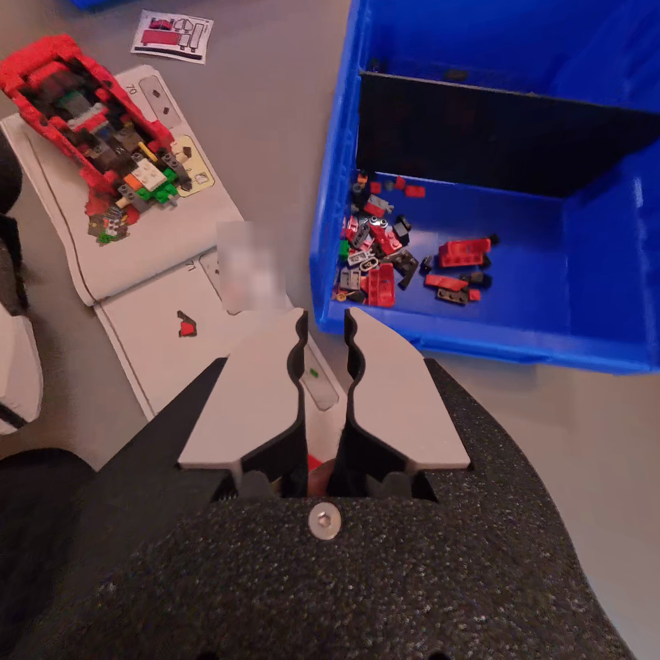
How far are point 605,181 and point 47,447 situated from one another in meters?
0.437

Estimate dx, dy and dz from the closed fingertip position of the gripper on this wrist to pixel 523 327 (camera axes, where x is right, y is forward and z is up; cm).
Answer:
(15.3, 7.3, -0.8)

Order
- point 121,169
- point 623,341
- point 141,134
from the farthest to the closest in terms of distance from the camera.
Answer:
point 141,134, point 121,169, point 623,341

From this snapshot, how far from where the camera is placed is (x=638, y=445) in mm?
209

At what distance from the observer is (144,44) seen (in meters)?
0.253

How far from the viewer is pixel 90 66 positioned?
20.9cm

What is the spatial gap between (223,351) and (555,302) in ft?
0.859

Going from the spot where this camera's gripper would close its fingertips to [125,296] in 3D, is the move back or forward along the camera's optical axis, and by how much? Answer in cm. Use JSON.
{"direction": "forward", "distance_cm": 6.2}

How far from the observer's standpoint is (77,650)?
0.121 ft

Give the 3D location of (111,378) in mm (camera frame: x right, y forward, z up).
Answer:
(-154, 195, -34)

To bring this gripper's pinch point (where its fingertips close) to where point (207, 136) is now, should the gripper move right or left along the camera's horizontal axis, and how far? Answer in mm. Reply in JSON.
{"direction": "left", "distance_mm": 104}

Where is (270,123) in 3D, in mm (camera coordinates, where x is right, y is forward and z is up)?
(-53, 246, 184)

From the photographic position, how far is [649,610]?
7.38 inches

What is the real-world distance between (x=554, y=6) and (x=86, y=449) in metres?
0.474

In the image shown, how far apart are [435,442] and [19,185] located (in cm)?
33.9

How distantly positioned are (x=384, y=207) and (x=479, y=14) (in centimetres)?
17.8

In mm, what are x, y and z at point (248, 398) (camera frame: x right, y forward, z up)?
(-23, 79, -20)

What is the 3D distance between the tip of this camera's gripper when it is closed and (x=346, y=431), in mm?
79

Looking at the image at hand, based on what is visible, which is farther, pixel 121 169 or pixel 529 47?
pixel 529 47

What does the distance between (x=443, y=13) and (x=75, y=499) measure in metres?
0.452

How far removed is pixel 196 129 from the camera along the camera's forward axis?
0.786 feet

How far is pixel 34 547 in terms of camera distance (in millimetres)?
157

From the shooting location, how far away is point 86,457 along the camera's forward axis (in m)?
0.184

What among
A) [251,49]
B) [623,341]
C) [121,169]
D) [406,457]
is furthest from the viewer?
[251,49]

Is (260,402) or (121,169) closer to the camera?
(260,402)

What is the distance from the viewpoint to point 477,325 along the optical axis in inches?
6.47

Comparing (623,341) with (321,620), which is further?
(623,341)
